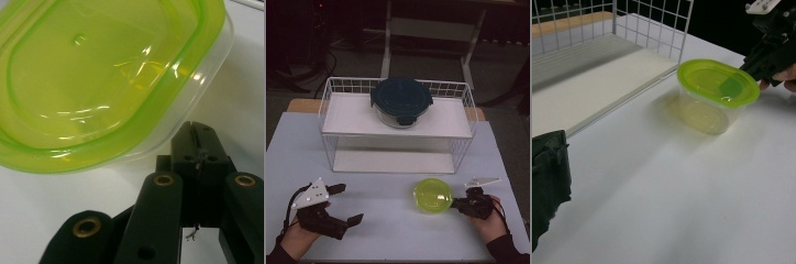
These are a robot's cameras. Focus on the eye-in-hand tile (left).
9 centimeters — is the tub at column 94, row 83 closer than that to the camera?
No.
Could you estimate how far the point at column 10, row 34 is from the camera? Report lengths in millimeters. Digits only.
222
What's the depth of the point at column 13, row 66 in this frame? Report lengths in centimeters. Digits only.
20.2
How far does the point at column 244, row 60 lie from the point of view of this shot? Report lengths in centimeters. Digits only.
12.8
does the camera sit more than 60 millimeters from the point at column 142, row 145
Yes.
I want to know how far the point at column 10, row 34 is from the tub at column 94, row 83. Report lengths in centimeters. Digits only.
11.2
